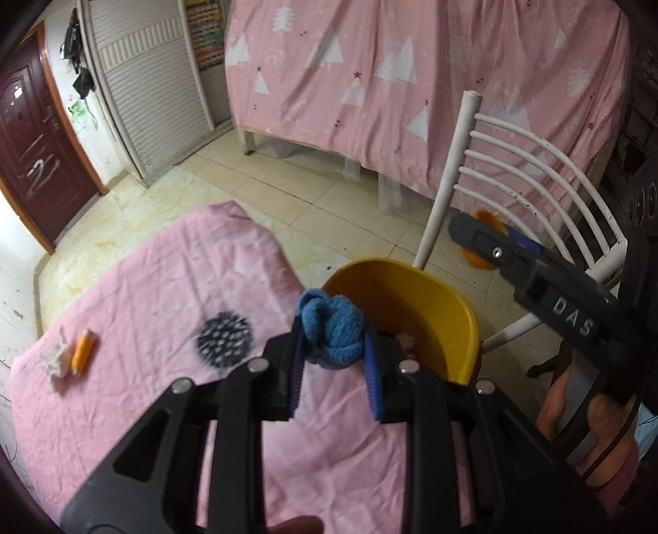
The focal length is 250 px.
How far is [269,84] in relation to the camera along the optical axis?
113.0cm

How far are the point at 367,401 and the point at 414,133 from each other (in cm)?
105.2

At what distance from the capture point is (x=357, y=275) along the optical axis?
370 mm

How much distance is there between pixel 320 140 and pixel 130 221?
1.426 m

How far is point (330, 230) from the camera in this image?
1.253 meters

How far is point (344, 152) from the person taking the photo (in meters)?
1.181

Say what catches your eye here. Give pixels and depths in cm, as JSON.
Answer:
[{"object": "pink-covered table", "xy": [164, 287], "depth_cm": 21.4}, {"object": "black spiky ball", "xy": [224, 338], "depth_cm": 18.7}, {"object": "yellow bin", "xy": [432, 304], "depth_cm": 36.9}, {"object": "white slatted chair", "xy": [513, 173], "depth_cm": 31.3}, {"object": "pink curtain", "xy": [411, 74], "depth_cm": 79.1}, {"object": "blue knitted wad", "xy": [332, 328], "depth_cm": 10.3}]

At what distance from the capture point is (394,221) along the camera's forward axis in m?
1.275

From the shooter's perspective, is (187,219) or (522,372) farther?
(522,372)

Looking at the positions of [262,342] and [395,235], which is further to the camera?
[395,235]

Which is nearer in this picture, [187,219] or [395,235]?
[187,219]

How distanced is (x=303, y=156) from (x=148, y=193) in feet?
4.071

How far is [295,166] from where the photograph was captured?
61.66 inches

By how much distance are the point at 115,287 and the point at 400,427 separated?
316 mm

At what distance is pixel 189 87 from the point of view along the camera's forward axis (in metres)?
1.401

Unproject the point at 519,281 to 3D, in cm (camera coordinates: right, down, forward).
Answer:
(8.0, 0.9, 8.6)

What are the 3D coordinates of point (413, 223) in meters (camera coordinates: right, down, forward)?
(0.419, -0.191, 1.267)

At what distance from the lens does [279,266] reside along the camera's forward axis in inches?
8.79
